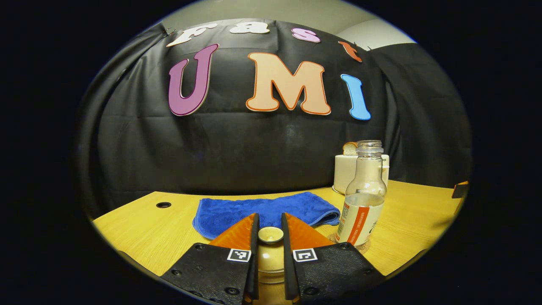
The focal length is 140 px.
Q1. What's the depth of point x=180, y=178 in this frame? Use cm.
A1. 43.6 cm

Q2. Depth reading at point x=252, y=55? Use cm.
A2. 42.2 cm

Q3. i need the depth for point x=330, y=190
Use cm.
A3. 50.0 cm

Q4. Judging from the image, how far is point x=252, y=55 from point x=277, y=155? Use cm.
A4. 49.6 cm

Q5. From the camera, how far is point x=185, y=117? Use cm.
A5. 41.3 cm

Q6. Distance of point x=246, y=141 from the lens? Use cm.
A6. 46.1 cm

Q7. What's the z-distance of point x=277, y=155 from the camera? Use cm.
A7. 48.7 cm

